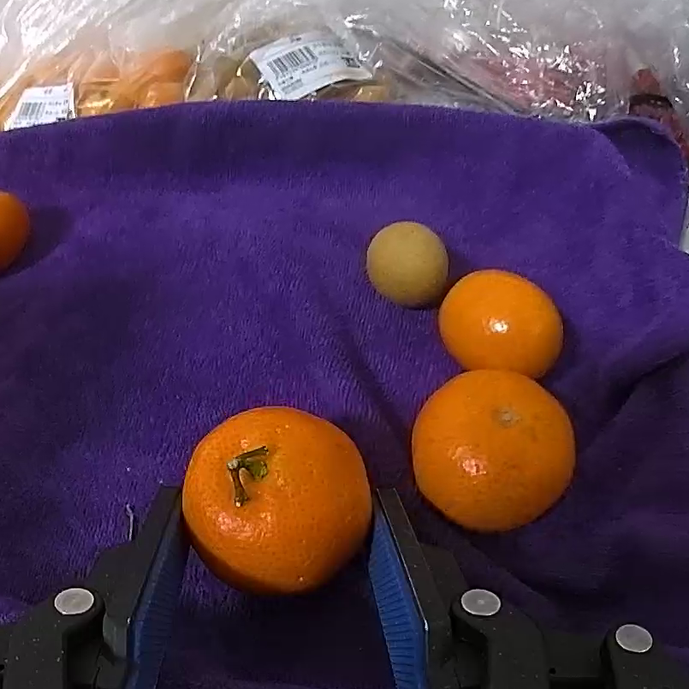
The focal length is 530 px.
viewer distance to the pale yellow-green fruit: 6.1 inches.
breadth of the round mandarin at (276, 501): 1.5 inches.
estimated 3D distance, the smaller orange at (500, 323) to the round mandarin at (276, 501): 3.0 inches.
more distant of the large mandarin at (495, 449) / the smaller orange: The smaller orange.
